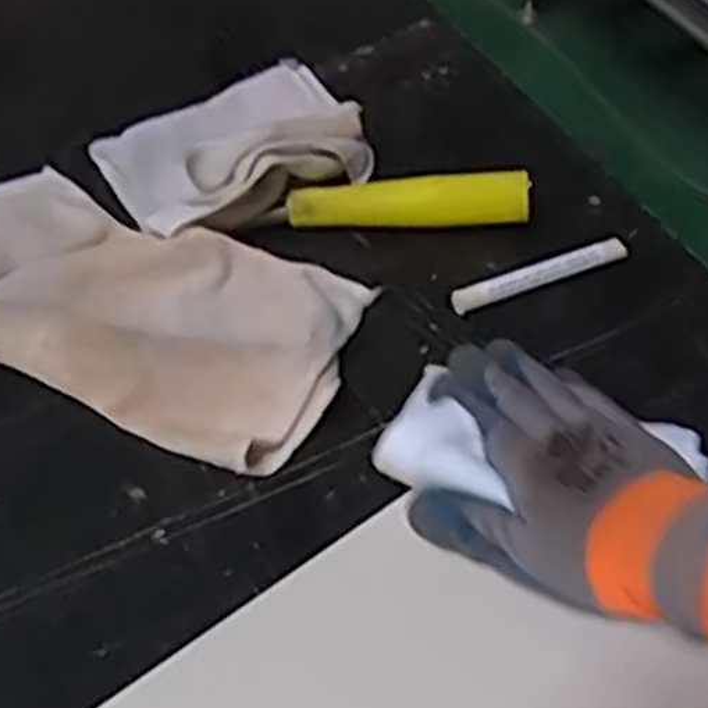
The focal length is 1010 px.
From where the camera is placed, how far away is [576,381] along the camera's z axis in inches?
19.42

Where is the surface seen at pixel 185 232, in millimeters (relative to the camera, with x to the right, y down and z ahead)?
(-90, -64, 579)

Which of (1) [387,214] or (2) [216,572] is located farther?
(1) [387,214]

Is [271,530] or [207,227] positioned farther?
[207,227]

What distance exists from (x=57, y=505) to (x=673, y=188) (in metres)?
1.581

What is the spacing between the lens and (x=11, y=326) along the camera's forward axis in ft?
1.796

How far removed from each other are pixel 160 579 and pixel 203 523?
0.111ft

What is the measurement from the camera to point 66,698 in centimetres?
42.5

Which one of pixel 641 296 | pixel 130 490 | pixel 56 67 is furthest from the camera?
pixel 56 67

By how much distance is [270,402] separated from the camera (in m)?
0.512

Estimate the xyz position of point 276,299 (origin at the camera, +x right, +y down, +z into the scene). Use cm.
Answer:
(-4.1, -2.8, 56.8)

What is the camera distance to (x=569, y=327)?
0.554 meters

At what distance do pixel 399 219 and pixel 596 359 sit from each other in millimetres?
149

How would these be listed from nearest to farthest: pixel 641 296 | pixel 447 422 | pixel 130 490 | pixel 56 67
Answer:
pixel 447 422 → pixel 130 490 → pixel 641 296 → pixel 56 67

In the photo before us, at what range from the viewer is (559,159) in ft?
2.104

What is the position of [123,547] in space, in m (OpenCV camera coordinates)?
(-0.108, 0.092, 0.484)

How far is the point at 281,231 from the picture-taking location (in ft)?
2.020

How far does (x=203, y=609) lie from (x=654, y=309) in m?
0.294

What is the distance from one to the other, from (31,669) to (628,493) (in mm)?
266

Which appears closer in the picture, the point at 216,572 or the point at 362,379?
the point at 216,572

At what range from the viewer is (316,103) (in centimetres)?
68.9

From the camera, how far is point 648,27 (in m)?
2.110

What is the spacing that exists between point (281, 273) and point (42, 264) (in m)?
0.135
